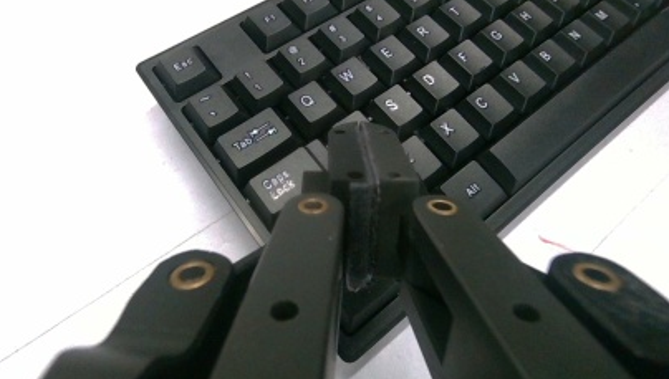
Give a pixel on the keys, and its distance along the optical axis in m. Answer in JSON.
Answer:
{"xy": [444, 95], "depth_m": 0.129}

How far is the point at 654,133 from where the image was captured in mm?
153

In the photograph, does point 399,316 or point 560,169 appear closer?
point 399,316

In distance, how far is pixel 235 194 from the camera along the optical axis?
11.3 centimetres

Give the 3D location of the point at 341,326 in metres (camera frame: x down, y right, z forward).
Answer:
(0.039, 0.002, 0.102)

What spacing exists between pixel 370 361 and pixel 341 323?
20 millimetres

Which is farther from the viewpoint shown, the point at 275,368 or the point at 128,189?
the point at 128,189

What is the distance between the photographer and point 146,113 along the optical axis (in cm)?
14.2

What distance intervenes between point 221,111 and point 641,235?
0.160 m

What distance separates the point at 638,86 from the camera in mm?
144

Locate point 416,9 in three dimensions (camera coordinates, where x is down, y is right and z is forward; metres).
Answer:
(-0.074, 0.033, 0.145)

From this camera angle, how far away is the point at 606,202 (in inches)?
5.44

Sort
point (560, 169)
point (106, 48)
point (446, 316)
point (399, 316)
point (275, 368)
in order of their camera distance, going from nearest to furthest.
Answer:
point (275, 368) < point (446, 316) < point (399, 316) < point (560, 169) < point (106, 48)

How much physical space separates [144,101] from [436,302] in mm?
135

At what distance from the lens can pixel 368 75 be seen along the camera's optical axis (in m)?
0.131

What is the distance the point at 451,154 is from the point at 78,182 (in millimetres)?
133

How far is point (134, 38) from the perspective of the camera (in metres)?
0.155

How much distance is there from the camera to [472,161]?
0.121 meters
